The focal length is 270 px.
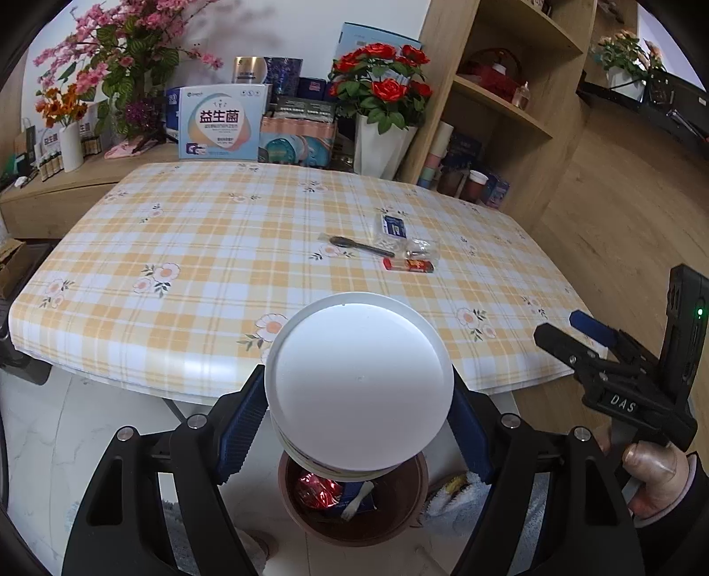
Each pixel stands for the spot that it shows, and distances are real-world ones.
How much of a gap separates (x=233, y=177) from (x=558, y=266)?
1.01 metres

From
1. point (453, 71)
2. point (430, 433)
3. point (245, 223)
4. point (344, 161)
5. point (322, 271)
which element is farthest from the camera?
point (344, 161)

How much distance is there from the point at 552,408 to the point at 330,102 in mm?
1242

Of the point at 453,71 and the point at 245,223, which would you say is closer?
the point at 245,223

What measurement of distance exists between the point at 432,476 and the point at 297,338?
763mm

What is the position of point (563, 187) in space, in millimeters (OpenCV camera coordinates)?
(744, -377, 692)

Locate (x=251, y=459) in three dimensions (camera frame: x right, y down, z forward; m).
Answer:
(-0.258, 0.420, 0.567)

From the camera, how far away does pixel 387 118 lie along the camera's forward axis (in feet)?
1.77

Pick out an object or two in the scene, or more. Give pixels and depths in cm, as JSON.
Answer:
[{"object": "yogurt cup", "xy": [360, 385], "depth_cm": 9.7}, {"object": "brown trash bin", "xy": [411, 500], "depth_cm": 38.4}]

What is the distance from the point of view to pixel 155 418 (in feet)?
1.79

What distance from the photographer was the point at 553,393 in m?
0.69

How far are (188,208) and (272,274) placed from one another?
0.24 metres

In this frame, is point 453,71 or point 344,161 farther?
point 344,161

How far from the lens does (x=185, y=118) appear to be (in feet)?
1.83

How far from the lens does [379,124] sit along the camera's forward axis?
21.40 inches

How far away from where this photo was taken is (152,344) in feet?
0.75

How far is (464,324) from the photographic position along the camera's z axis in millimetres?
363

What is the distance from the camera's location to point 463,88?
582 mm
